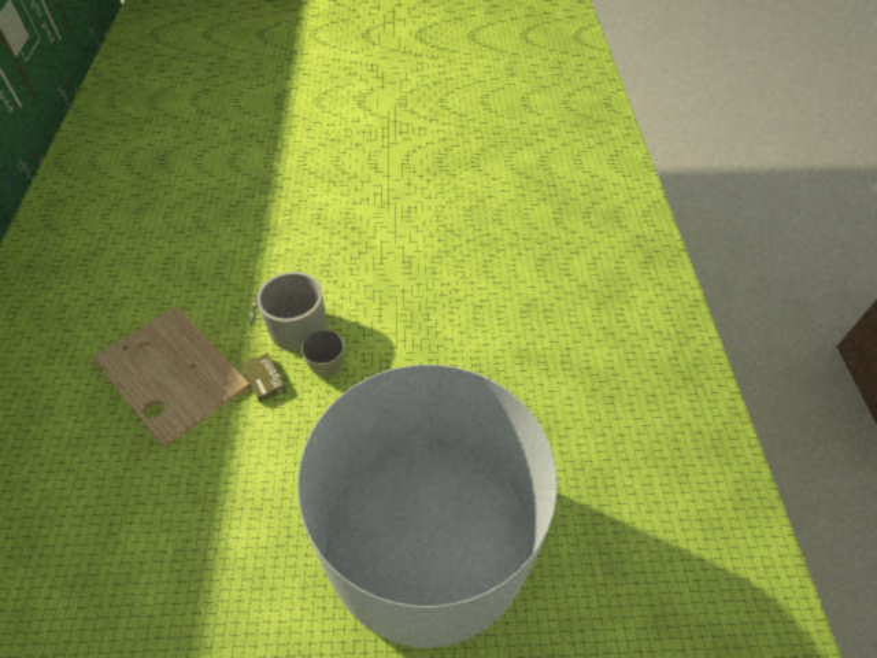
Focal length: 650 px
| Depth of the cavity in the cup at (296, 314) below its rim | 7 cm |
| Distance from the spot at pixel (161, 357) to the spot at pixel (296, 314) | 19 cm |
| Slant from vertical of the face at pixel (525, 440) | 1° |
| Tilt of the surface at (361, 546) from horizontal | 0° |
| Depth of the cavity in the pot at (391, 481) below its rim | 17 cm |
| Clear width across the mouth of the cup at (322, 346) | 5 cm |
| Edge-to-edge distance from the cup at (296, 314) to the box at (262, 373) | 2 cm |
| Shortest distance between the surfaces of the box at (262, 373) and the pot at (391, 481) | 15 cm |
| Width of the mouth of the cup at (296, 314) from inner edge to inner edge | 8 cm |
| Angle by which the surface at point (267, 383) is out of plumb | 89° |
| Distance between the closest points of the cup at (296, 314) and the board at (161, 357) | 6 cm |
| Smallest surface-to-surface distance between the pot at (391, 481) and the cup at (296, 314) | 19 cm |
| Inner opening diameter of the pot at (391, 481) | 24 cm |
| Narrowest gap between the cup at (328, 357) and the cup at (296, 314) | 1 cm |
